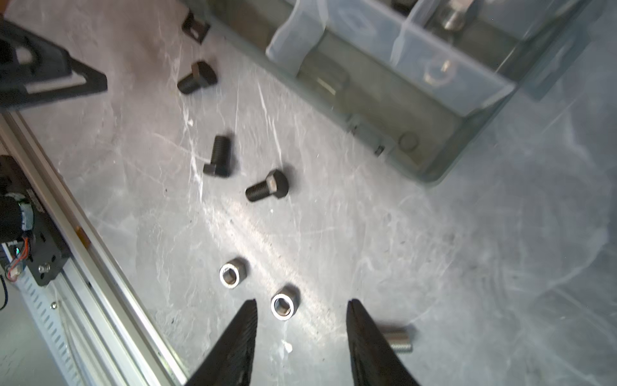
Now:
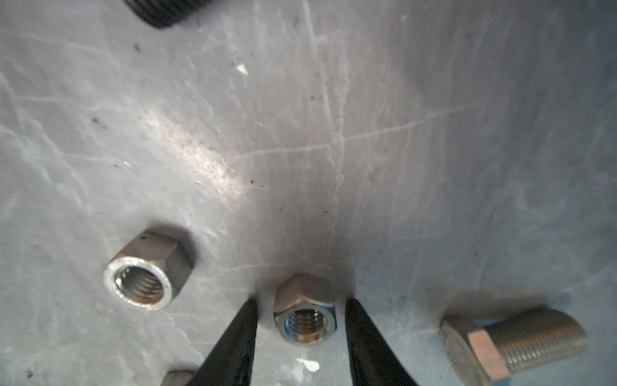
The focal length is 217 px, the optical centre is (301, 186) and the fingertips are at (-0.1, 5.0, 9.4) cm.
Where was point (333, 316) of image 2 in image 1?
[293, 304]
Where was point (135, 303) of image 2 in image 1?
[225, 284]
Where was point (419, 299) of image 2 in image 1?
[336, 312]
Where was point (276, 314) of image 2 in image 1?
[271, 300]
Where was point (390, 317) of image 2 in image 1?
[324, 321]
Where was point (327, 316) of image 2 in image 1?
[291, 305]
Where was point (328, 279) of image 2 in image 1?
[295, 291]
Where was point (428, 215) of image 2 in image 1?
[333, 267]
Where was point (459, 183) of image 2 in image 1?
[342, 254]
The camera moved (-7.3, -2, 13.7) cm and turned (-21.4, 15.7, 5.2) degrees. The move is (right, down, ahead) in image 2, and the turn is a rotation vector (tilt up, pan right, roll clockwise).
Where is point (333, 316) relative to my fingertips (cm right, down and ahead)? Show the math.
In image 1: (293, 304)
Lens distortion: small, but non-square pixels can throw off triangulation
Depth ≈ 8.3 cm
Right of the camera ≈ 1.2 cm
Down from the camera ≈ 4.6 cm
From the fingertips = (right, down, depth) - fingertips = (1.2, 4.6, 8.3) - (-0.1, 5.0, 9.4) = (1.3, -0.4, -1.1) cm
If I closed now, would that point be between the fingertips? yes
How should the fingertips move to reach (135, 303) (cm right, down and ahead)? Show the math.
In image 1: (225, 284)
Lens distortion: small, but non-square pixels can throw off triangulation
Depth ≈ 7.9 cm
Right of the camera ≈ -6.0 cm
Down from the camera ≈ 4.0 cm
From the fingertips = (right, down, depth) - fingertips = (-6.0, 4.0, 7.9) - (-0.1, 5.0, 9.4) = (-5.9, -1.0, -1.5) cm
If I closed now, would that point be between the fingertips? no
